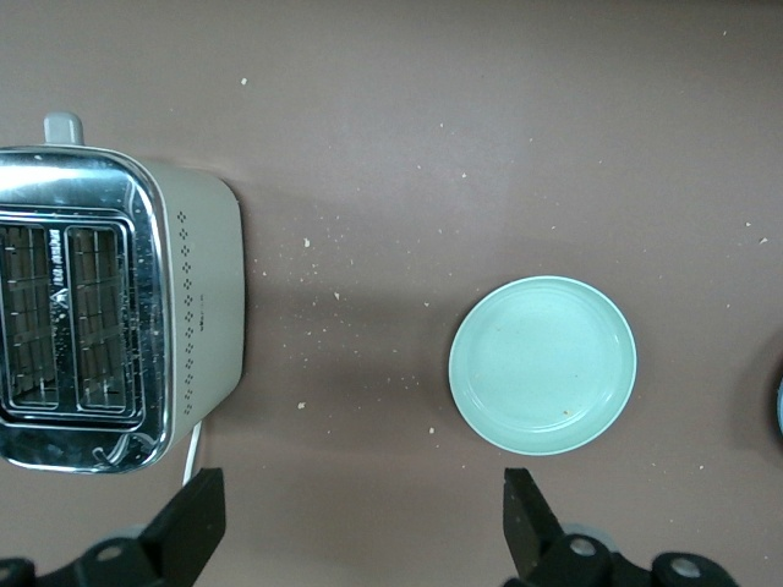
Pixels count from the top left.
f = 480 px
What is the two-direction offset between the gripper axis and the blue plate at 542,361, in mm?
Shift 171 millimetres right and 38 millimetres down.

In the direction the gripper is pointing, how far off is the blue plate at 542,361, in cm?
Close to 35.4 centimetres.

